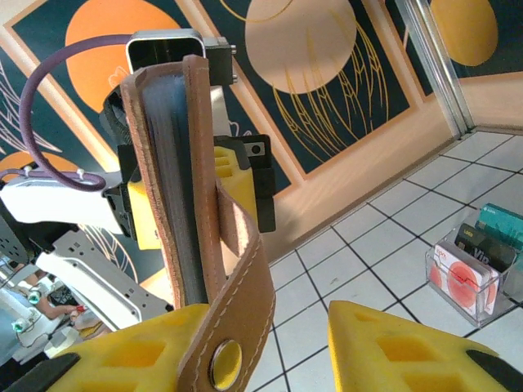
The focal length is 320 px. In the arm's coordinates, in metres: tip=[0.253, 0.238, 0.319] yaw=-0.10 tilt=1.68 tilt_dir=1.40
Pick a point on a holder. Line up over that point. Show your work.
Holder: at (167, 163)
Where the gripper would land: (268, 318)
Error right in the picture ≈ -0.003 m
Error up in the picture ≈ 0.012 m
Picture right, in the arm's axes = (cos(yaw), sin(yaw)) = (cos(-0.10), sin(-0.10)) = (0.995, -0.100)
Picture up, in the arm's axes = (-sin(yaw), cos(yaw)) = (0.100, 0.995)
Move = error right * picture right + error up * picture up = -0.003 * (0.995, -0.100) + 0.012 * (0.100, 0.995) = (-0.002, 0.012) m
Target = tip + move = (0.253, 0.238) + (-0.002, 0.012) = (0.251, 0.250) m
Distance to move = sqrt((-0.002)^2 + 0.012^2) = 0.012 m
Lined up before the move (within 0.02 m)? 0.012 < 0.02, so yes
